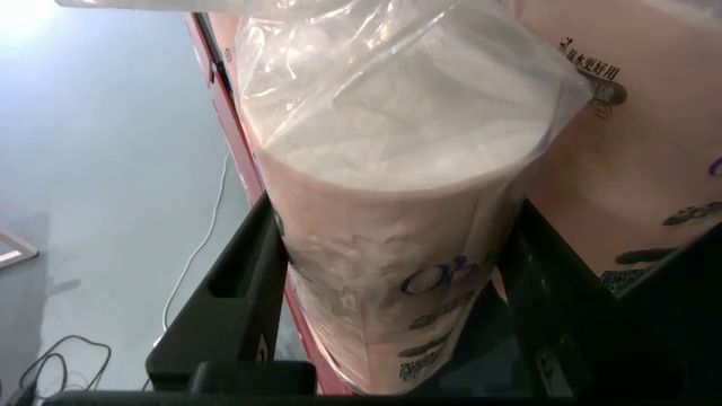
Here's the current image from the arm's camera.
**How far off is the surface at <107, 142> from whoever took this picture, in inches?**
63.6 inches

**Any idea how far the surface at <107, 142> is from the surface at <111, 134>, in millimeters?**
45 millimeters

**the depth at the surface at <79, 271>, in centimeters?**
129.8 centimeters

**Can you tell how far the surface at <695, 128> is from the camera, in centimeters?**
10.6 centimeters

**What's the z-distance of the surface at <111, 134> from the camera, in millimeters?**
1640 millimeters

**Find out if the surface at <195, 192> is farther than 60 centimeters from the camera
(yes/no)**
yes

